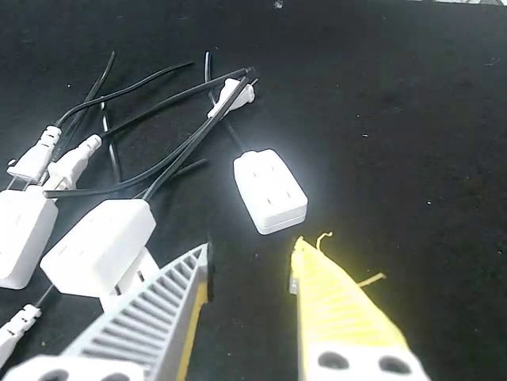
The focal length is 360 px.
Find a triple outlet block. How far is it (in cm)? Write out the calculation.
Position in the image: (270, 190)
Opposite edges: (251, 151), (288, 227)
Size in pixels = √((288 − 251)² + (227 − 151)²) = 85 px
True size ≈ 5.3 cm
Depth = focal length × true size ÷ size in pixels = 360 × 5.3 ÷ 85 = 22.4 cm
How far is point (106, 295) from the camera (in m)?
0.164
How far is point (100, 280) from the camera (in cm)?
15.9
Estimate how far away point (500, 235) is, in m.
0.216
